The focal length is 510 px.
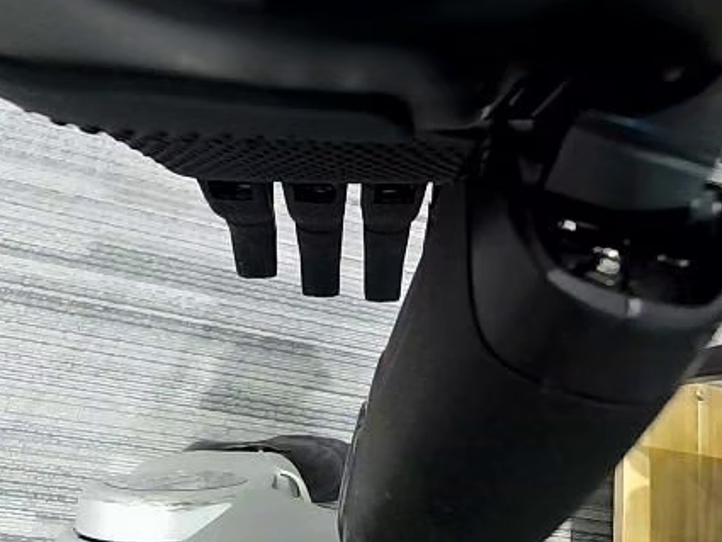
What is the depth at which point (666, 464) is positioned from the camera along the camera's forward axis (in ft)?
1.605

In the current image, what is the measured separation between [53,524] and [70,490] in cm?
3.1

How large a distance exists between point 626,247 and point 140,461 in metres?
0.525

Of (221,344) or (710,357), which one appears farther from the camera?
(221,344)

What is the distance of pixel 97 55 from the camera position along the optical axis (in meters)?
0.050

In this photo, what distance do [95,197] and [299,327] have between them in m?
0.241

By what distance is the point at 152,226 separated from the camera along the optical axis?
52.8cm

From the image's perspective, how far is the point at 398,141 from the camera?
0.202 feet

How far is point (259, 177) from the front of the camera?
0.088m

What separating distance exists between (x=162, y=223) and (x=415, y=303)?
1.686 ft

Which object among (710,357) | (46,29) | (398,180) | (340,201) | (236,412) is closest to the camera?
(46,29)

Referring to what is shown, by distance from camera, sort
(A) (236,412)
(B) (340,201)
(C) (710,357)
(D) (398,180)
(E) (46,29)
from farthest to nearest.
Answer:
(A) (236,412), (C) (710,357), (B) (340,201), (D) (398,180), (E) (46,29)

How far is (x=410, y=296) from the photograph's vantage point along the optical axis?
0.067 meters

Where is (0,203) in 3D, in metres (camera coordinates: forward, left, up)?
(0.505, 0.347, 0.065)

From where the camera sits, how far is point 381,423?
7.4 centimetres

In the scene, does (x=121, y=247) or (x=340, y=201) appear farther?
(x=121, y=247)

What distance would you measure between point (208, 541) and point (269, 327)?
40.9 centimetres

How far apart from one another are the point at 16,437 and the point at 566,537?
0.547m

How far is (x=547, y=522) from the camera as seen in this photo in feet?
0.226

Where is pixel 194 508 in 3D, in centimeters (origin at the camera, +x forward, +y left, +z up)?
(22.0, 7.1, -10.1)

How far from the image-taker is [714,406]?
0.480m

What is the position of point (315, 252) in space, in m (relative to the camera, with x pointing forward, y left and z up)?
(0.177, 0.016, 0.006)

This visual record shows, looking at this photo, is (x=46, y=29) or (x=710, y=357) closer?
(x=46, y=29)
